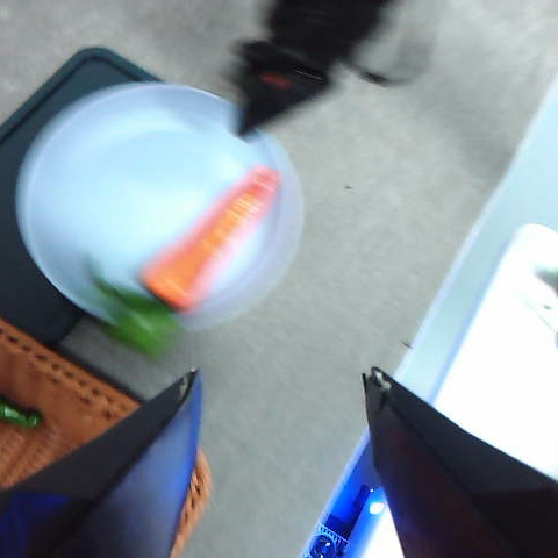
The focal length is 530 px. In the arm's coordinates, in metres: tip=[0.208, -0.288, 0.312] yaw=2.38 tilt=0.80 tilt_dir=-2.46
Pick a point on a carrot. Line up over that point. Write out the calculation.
Carrot: at (212, 237)
Where the gripper would land: (236, 487)
Offset right in the image ≈ -0.028 m
Offset up in the image ≈ 0.174 m
Image right, in the arm's axes = (cos(yaw), sin(yaw)) = (cos(2.38), sin(2.38)) = (-0.724, 0.690)
Image up, in the arm's axes = (-sin(yaw), cos(yaw)) = (-0.690, -0.724)
Move = offset right · image right + offset up · image up = -0.028 · (-0.724, 0.690) + 0.174 · (-0.690, -0.724) = (-0.100, -0.145) m
Target = tip + move = (0.208, -0.288) + (-0.100, -0.145) = (0.108, -0.433) m
Length of the move = √((-0.100)² + (-0.145)²) = 0.176 m
Lined up to begin with (within 0.02 m)? 0.176 ≥ 0.02, so no
